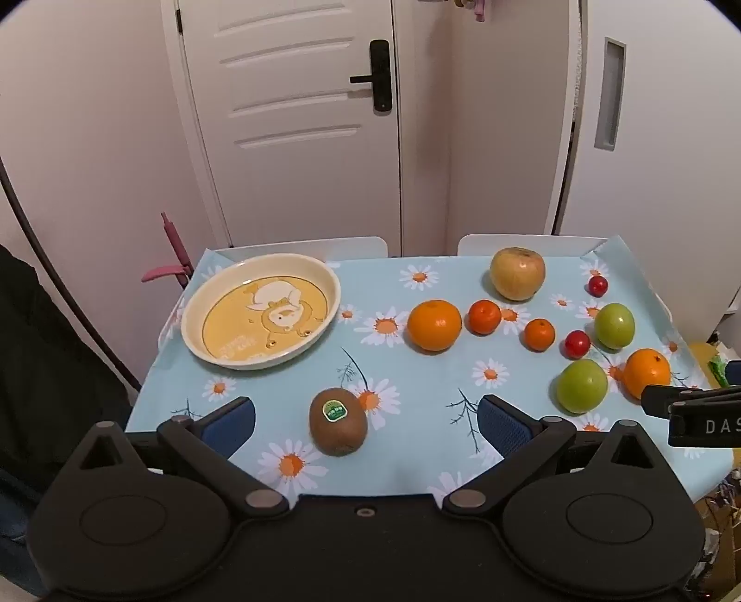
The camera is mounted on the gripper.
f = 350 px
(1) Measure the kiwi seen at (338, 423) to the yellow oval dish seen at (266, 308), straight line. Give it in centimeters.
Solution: 21.5
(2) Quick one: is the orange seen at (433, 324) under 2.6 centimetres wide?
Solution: no
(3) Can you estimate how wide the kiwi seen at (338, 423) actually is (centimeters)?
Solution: 4.9
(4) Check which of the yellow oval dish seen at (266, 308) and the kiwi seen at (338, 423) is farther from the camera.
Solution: yellow oval dish
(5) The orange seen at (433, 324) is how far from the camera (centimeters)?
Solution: 35.1
